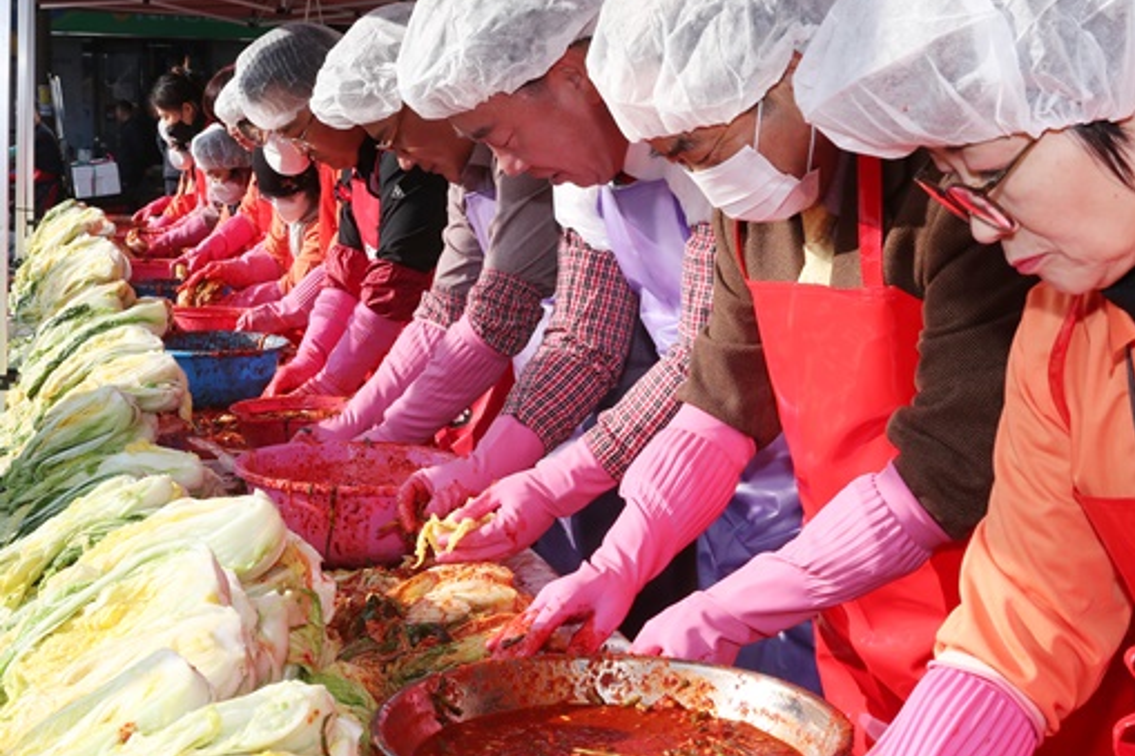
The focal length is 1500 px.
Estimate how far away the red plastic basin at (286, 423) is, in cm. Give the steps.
Edge pixels: (234, 420), (346, 402)
True size ≈ 34.0 cm
Size in pixels = √((346 − 234)² + (420 − 402)²) = 113 px
Distance = focal length × true size / size in pixels = 1500 × 34.0 / 113 = 451.3 cm
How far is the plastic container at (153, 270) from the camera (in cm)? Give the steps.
Edge pixels: (131, 269), (174, 270)
True size ≈ 27.7 cm
Size in pixels = √((174 − 131)² + (270 − 269)²) = 43 px
Distance = focal length × true size / size in pixels = 1500 × 27.7 / 43 = 966.3 cm
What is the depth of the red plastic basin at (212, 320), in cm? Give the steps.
Edge pixels: (172, 316), (241, 315)
True size ≈ 30.2 cm
Size in pixels = √((241 − 172)² + (316 − 315)²) = 69 px
Distance = focal length × true size / size in pixels = 1500 × 30.2 / 69 = 656.5 cm
